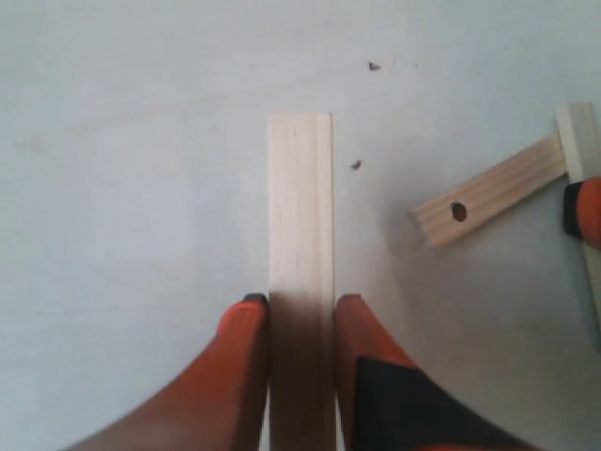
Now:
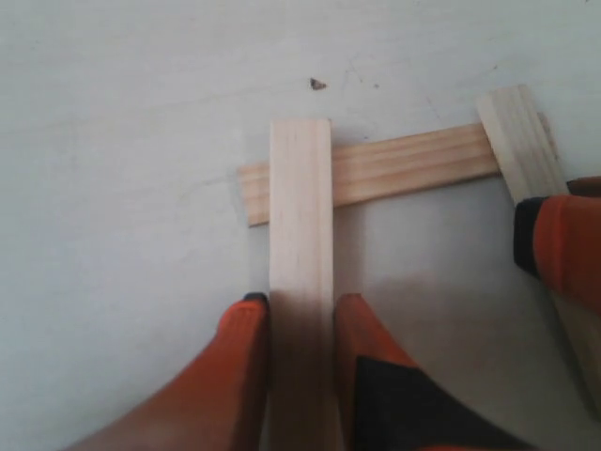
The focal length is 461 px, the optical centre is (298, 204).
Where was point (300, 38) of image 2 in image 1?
[356, 35]
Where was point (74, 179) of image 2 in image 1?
[214, 140]
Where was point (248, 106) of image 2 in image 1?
[323, 86]
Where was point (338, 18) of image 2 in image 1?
[383, 19]
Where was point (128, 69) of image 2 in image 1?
[241, 64]
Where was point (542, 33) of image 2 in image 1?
[539, 22]
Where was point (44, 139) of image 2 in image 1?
[193, 114]
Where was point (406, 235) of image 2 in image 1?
[439, 173]
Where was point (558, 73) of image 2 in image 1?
[552, 52]
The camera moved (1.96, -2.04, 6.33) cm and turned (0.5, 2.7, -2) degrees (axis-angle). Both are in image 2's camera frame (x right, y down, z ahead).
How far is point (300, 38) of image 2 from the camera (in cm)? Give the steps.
In image 1: (356, 35)
Lens distortion: small
With the camera's turn undone = (356, 35) rotated by (-0.5, -2.7, 2) degrees = (340, 42)
Disparity in x = 340 − 300 = 40 px
Pixels from centre = 340 − 298 = 42 px
Depth = (focal length × move right − pixels from centre × move ahead) ÷ disparity = (461 × 1.96 − 42 × 6.33) ÷ 40 = (903.56 − 265.86) ÷ 40 = 637.7 ÷ 40 = 15.9 cm
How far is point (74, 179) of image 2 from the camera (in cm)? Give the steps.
In image 1: (214, 140)
Lens distortion: small
With the camera's turn undone = (214, 140) rotated by (-0.5, -2.7, 2) degrees = (194, 140)
Disparity in x = 194 − 74 = 120 px
Pixels from centre = 194 − 298 = -104 px
Depth = (focal length × move right − pixels from centre × move ahead) ÷ disparity = (461 × 1.96 − (-104) × 6.33) ÷ 120 = (903.56 − (-658.32)) ÷ 120 = 1561.88 ÷ 120 = 13.0 cm
